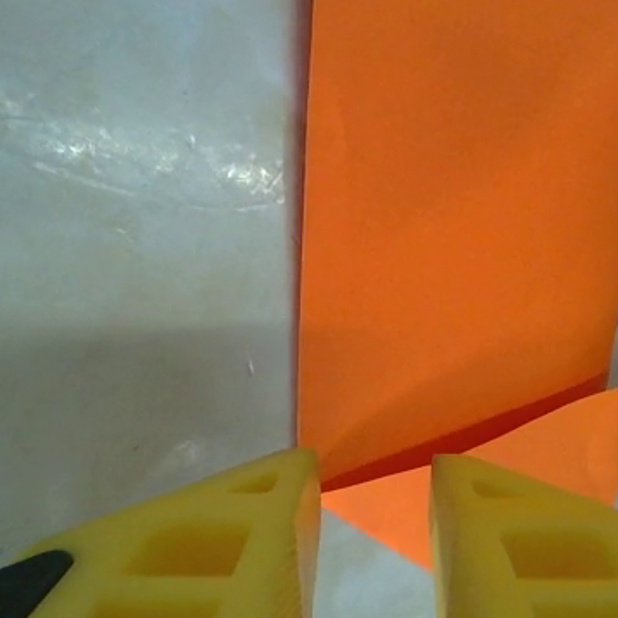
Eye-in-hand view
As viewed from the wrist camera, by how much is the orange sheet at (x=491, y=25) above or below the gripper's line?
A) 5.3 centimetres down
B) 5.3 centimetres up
B
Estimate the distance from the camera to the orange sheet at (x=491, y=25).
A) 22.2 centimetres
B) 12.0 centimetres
B
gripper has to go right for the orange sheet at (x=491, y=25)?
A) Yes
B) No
A
